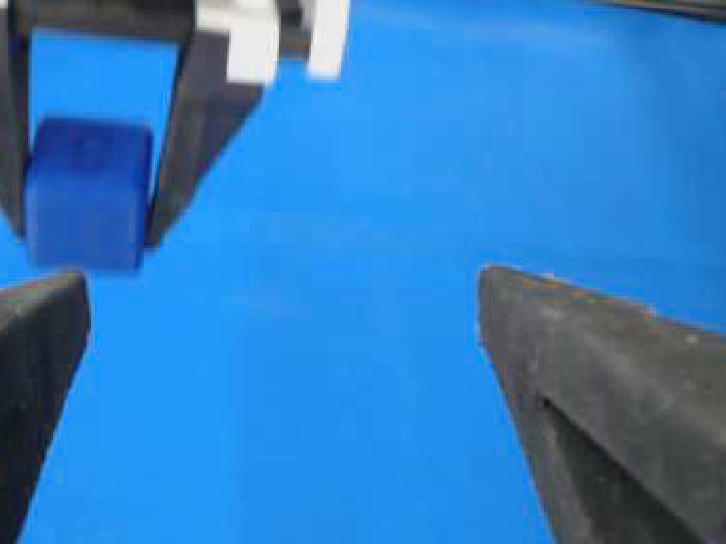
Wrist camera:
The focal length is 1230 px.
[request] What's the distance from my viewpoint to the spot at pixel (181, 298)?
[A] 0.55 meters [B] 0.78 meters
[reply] A
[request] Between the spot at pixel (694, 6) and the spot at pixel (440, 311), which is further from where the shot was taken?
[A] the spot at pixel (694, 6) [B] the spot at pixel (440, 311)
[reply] A
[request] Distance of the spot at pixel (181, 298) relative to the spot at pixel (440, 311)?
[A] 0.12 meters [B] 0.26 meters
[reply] A
